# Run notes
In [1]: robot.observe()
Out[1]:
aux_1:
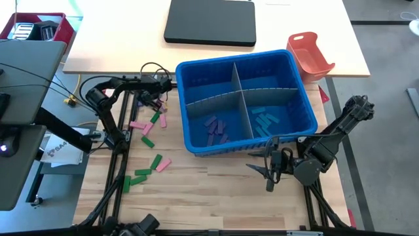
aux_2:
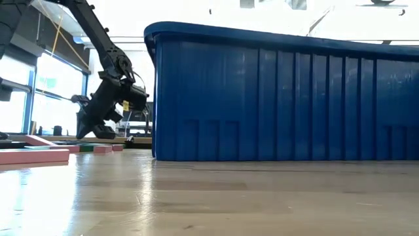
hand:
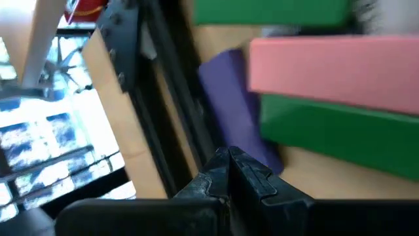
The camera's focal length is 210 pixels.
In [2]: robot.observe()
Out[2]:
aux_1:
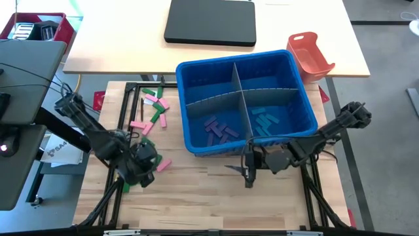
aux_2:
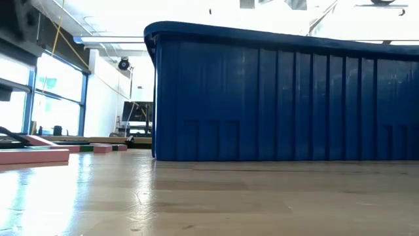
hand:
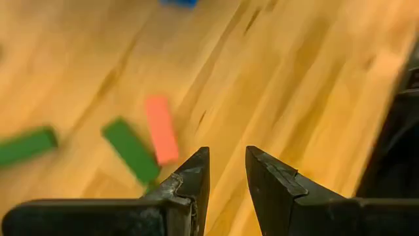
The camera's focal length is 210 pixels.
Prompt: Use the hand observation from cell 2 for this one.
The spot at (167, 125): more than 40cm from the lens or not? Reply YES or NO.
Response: NO

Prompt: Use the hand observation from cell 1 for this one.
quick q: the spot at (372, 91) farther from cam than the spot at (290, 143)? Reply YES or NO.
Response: NO

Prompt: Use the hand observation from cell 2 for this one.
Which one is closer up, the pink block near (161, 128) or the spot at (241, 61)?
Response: the pink block near (161, 128)

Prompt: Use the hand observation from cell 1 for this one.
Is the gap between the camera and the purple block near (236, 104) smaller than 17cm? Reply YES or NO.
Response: YES

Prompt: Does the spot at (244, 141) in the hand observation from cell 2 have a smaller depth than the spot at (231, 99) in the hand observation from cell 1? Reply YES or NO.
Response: NO

